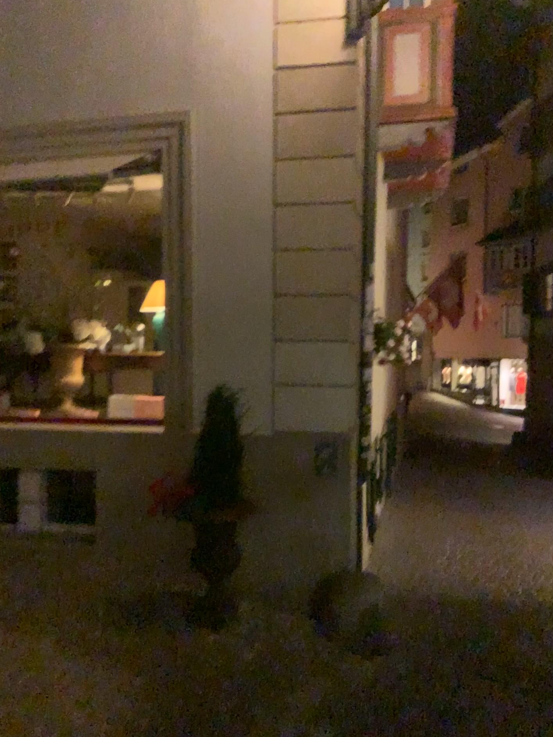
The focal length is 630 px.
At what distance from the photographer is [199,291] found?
4521 millimetres

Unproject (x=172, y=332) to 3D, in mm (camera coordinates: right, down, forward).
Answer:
(-754, -265, 4576)

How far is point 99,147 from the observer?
15.2 feet

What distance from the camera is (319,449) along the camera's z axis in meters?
4.36

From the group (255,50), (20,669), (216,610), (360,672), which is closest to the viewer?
(20,669)

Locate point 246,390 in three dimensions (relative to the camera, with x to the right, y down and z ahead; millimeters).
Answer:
(-215, 158, 4479)

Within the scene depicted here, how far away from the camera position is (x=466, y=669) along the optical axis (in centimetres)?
383

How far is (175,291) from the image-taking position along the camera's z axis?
14.9 ft

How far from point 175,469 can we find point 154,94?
2.74 m

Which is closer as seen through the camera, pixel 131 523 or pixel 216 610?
pixel 216 610

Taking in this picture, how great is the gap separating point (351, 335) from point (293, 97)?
5.58ft

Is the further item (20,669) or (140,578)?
(140,578)

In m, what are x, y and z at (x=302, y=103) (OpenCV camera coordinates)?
(0.18, -1.84, 4.34)

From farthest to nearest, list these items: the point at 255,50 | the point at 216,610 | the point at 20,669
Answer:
1. the point at 255,50
2. the point at 216,610
3. the point at 20,669

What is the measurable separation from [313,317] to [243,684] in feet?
7.58

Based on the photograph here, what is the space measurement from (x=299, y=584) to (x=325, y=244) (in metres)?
2.39

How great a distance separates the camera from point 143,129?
4.57 m

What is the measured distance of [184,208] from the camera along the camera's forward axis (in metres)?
4.53

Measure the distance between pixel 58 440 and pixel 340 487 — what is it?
2143 mm

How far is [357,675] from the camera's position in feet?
12.1

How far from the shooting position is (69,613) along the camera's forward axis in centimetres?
389

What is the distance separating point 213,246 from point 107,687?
9.27 ft

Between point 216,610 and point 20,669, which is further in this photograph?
point 216,610
